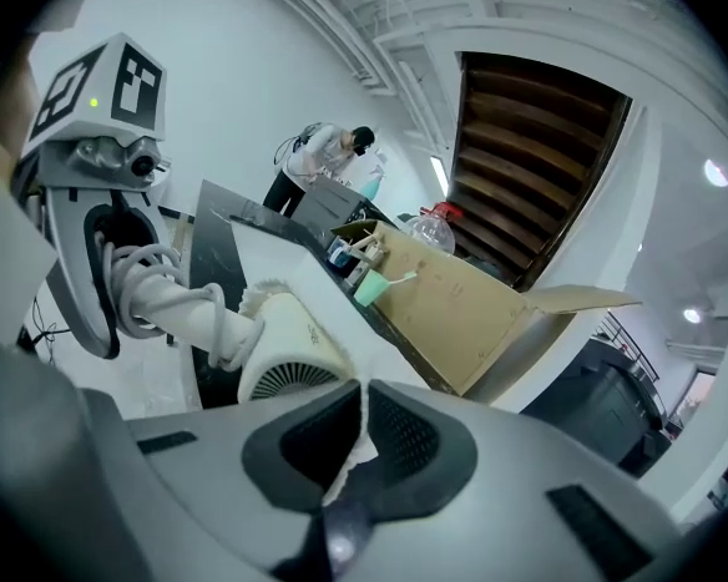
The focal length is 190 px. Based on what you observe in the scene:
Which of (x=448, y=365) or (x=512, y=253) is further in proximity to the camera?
(x=512, y=253)

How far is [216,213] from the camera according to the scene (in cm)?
38.0

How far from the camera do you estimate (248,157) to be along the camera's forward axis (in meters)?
1.642

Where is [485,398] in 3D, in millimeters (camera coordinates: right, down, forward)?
(453, 404, 580)

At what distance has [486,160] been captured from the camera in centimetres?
138.9

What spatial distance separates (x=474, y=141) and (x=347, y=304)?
6.800 feet

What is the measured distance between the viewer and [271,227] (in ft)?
1.917

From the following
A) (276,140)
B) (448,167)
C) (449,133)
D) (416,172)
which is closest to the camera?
(276,140)

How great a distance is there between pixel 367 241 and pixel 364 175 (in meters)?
2.575

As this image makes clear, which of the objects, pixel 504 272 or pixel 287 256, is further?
pixel 504 272

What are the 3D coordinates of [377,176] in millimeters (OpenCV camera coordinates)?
(70, -612, 908)

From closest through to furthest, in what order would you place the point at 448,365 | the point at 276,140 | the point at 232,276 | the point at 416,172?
the point at 232,276, the point at 448,365, the point at 276,140, the point at 416,172

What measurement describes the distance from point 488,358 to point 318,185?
126.0cm

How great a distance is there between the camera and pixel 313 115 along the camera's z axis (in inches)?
66.21

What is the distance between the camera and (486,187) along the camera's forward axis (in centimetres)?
157.1

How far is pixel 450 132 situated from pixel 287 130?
208.9 cm

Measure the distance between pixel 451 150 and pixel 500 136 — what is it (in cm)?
139.5

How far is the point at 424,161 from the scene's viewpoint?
116.70 inches

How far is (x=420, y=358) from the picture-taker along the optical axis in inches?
18.91

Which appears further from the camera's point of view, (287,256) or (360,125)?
(360,125)

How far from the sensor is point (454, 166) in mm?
1678

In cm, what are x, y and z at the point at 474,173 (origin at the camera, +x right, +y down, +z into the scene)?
(117.8, -124.7, 163.9)

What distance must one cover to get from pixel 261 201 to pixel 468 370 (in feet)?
8.590
